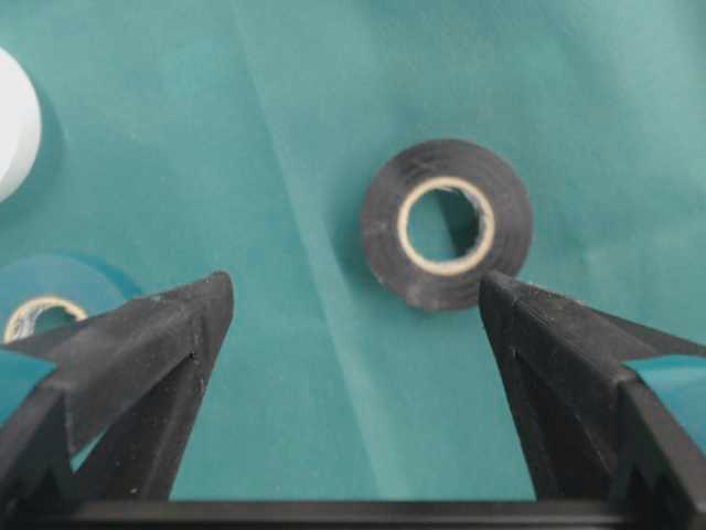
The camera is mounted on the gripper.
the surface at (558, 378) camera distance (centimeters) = 11.6
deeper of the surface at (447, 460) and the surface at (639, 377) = surface at (447, 460)
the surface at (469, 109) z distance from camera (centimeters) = 28.9
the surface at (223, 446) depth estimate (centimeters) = 30.3
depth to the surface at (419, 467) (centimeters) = 30.0
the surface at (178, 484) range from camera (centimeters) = 30.6
